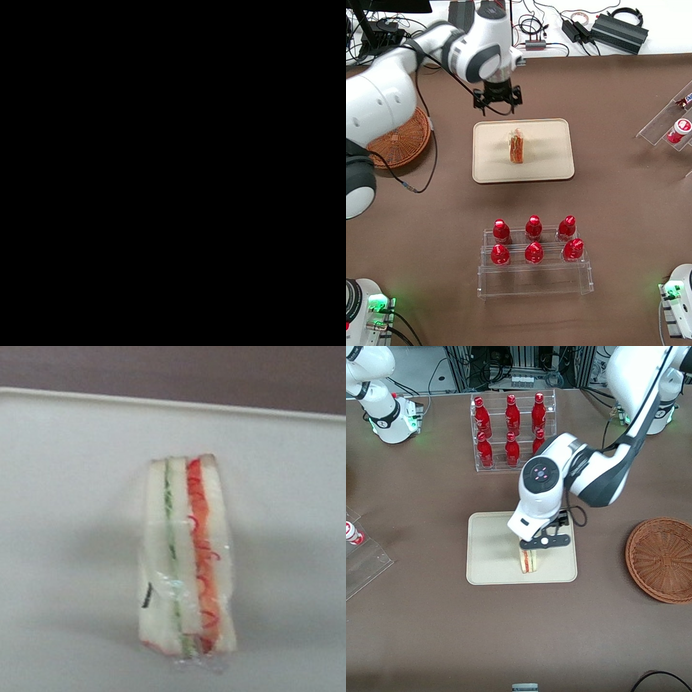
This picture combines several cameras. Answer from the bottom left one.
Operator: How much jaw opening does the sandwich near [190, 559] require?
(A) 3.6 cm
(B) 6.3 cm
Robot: B
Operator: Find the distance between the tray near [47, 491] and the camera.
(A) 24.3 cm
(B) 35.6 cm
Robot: B
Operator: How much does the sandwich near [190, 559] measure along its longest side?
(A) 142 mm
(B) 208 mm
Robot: A
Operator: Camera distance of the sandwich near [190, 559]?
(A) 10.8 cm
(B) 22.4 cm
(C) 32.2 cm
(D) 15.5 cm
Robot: C
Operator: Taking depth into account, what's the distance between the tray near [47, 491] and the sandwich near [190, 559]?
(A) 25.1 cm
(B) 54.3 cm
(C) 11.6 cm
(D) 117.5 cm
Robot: C
